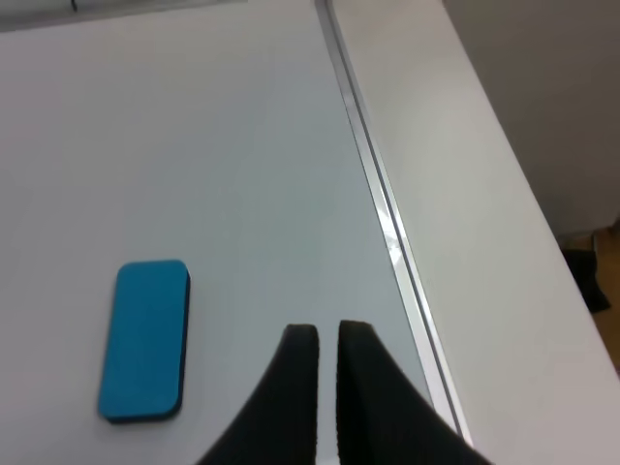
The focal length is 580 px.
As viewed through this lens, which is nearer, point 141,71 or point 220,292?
point 220,292

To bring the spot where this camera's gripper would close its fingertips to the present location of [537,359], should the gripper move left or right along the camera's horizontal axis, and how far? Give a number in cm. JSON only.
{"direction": "right", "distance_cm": 4.1}

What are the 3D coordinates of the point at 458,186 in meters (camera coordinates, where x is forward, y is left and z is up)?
(0.485, -0.125, 0.041)

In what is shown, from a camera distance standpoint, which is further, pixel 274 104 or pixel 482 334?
pixel 274 104

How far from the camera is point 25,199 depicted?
1.615ft

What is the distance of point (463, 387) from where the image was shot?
38.7 centimetres

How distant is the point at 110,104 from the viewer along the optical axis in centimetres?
55.9

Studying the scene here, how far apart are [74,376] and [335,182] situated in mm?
406

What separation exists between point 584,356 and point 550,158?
939 millimetres

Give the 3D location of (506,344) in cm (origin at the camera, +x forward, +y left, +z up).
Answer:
(40.3, -13.6, -7.4)

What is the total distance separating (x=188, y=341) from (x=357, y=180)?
192 mm

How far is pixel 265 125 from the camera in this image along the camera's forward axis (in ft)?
1.753

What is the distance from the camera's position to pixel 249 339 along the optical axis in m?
0.411

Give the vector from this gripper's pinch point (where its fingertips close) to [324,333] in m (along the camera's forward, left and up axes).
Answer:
(0.291, -0.007, -0.038)

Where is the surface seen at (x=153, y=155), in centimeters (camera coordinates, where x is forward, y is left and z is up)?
(51.7, 13.6, 7.1)

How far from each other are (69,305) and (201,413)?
0.437 ft

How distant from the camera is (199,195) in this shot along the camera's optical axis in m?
0.488

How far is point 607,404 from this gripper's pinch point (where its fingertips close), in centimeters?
5.0

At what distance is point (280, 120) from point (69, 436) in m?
0.464

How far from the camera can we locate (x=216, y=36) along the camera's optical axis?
0.616m

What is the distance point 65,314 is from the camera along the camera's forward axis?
1.402 feet

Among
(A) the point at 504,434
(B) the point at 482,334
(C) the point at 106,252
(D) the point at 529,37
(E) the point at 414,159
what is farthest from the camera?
(D) the point at 529,37

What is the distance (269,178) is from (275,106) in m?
0.090

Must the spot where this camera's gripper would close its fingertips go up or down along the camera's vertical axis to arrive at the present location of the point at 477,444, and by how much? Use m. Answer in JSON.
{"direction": "down", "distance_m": 0.098}

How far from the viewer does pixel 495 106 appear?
846mm

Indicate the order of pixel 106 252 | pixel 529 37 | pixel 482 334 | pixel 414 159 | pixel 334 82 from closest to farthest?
pixel 482 334 → pixel 106 252 → pixel 414 159 → pixel 334 82 → pixel 529 37
